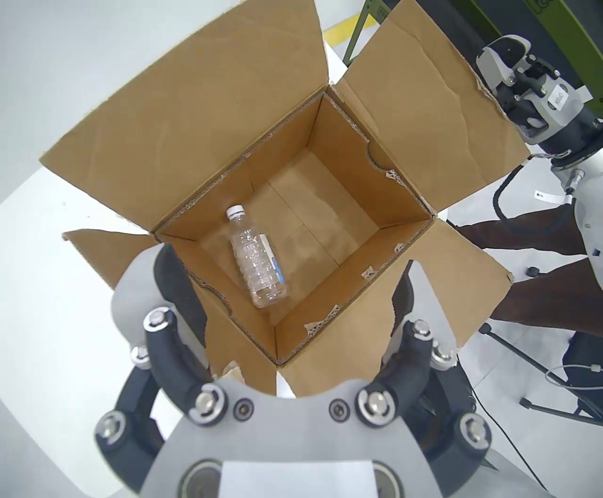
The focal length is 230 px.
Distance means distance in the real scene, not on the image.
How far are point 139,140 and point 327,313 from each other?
0.289 m

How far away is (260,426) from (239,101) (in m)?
0.285

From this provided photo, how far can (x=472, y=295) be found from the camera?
26.1cm

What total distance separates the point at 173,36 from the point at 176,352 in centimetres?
73.1

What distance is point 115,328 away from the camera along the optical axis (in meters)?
0.410

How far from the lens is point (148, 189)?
0.239 meters

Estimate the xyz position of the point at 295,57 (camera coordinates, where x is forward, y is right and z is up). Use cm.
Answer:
(24.8, 0.2, 22.2)

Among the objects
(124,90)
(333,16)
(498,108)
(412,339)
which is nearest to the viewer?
(412,339)

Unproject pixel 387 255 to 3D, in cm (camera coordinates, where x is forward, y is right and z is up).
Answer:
(32.1, 13.5, -0.6)

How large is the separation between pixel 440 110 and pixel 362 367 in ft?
1.024

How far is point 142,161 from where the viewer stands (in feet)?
0.719

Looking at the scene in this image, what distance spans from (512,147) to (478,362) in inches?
56.12

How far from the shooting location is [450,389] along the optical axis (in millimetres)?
73

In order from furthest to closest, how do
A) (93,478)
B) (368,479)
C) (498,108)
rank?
(93,478)
(498,108)
(368,479)

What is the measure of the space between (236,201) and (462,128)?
0.342 metres

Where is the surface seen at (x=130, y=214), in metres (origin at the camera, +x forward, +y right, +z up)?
(0.242, -0.179, 0.041)

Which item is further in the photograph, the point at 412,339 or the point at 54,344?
the point at 54,344

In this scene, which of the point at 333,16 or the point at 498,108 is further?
the point at 333,16

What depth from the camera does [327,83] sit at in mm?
293

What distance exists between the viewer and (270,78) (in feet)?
0.809

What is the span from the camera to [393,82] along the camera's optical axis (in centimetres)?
25.8

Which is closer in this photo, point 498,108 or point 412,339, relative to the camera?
point 412,339

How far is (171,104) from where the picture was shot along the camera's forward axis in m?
0.205
